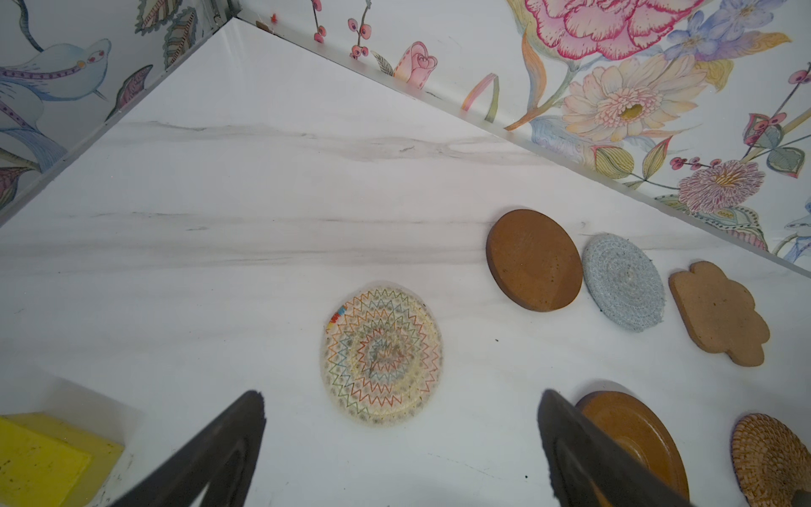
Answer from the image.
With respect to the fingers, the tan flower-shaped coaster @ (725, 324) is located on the right.
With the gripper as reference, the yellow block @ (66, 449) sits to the left.
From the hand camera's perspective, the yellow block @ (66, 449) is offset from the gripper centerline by eighty-one millimetres down.
